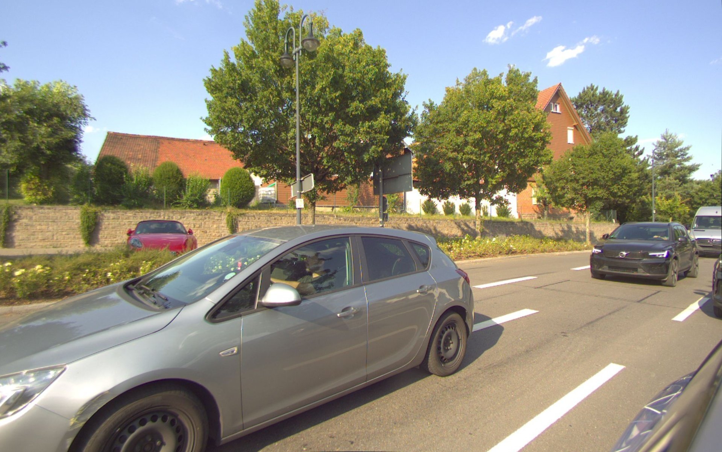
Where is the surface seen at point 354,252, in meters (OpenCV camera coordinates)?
(-0.01, 0.24, 3.10)

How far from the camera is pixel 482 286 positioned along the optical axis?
29.2ft

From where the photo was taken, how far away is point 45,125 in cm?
1661

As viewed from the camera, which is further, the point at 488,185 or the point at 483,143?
the point at 488,185

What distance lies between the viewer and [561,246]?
20833 millimetres

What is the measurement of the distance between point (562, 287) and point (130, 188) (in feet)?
67.1

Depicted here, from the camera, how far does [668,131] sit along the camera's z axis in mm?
42269

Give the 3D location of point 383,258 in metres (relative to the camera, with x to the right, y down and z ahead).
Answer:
(0.28, 0.37, 3.81)

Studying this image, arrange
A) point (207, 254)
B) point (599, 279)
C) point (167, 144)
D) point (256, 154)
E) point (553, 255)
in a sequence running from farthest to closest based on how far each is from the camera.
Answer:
point (167, 144) > point (553, 255) > point (256, 154) > point (599, 279) > point (207, 254)

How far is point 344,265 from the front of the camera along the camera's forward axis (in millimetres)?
4596

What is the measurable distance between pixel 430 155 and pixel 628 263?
9.80 meters

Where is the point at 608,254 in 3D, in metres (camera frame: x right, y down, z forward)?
(6.80, 0.86, 10.06)

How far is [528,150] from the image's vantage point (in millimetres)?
16822

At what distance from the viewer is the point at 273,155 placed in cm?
1265

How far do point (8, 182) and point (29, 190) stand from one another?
5315mm

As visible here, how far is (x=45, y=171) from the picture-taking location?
1926cm

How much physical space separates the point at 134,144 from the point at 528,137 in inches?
1485

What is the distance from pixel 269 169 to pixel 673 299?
11.7 metres

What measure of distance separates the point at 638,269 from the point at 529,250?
8528 millimetres

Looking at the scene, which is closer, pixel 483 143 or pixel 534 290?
pixel 534 290

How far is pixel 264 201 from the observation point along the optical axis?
25.5 metres

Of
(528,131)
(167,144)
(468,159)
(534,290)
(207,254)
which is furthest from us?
(167,144)

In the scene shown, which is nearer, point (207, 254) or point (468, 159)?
point (207, 254)
